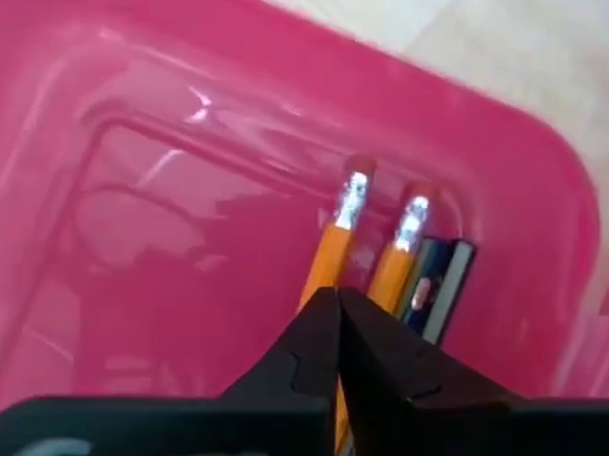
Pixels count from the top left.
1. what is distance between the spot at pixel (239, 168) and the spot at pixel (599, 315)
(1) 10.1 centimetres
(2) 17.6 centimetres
1
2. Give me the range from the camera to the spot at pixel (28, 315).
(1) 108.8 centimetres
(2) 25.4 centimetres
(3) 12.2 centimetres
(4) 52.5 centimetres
3
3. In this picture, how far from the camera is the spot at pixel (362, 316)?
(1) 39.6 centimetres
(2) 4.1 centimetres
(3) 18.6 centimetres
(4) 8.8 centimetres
4
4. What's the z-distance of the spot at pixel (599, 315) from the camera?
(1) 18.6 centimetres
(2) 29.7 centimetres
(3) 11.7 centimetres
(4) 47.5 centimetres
3
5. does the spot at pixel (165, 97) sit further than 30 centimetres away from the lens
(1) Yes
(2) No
2
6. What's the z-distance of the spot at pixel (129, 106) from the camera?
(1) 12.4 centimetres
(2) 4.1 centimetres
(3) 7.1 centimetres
1
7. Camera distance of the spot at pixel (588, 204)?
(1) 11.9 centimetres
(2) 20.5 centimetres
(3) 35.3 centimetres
1
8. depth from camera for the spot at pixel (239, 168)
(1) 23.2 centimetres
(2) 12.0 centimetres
2
